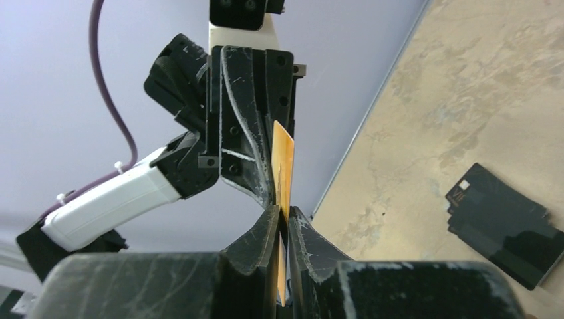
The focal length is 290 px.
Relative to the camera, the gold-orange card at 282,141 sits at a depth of 5in.
